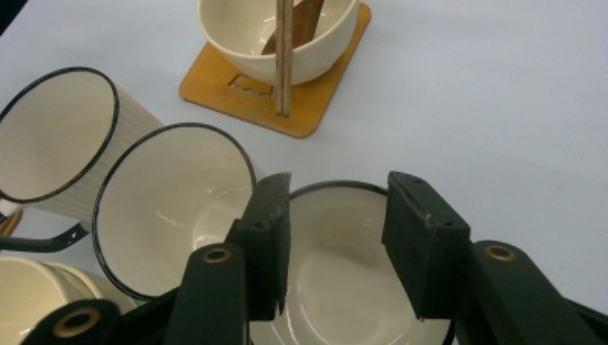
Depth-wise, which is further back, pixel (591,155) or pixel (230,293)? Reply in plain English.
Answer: Ranking pixel (591,155) and pixel (230,293) by depth, the farther comes out as pixel (591,155).
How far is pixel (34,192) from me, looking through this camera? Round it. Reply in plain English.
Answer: Relative to the camera, pixel (34,192) sits at a depth of 21 cm.
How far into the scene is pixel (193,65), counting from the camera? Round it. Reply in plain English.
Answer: Looking through the camera, pixel (193,65) is about 31 cm away.
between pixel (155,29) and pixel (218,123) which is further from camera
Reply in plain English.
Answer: Depth comparison of pixel (155,29) and pixel (218,123): the farther is pixel (155,29).
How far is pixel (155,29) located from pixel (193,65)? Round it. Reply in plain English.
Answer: The direct distance between pixel (155,29) and pixel (193,65) works out to 8 cm.
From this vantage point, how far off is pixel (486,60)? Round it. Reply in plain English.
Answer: In this image, the depth of pixel (486,60) is roughly 26 cm.
